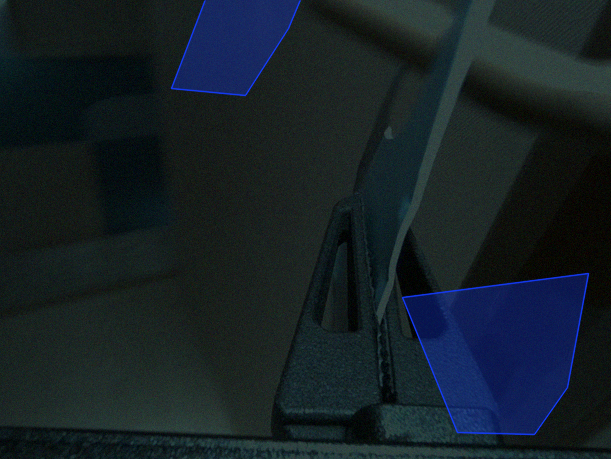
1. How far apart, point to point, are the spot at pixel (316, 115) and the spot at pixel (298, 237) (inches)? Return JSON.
{"result_in": 5.0}
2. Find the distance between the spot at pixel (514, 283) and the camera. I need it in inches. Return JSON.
{"result_in": 6.3}
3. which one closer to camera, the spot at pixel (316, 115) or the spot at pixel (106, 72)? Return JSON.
{"result": "spot at pixel (316, 115)"}
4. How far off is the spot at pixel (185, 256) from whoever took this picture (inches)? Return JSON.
{"result_in": 42.2}
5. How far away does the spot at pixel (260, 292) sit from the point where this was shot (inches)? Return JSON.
{"result_in": 21.6}
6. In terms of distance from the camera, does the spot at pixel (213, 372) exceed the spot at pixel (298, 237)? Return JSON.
{"result": true}
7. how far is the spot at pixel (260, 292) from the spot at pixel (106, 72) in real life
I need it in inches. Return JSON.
{"result_in": 91.7}
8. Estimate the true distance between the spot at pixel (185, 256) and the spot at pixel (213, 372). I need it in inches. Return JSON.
{"result_in": 12.0}
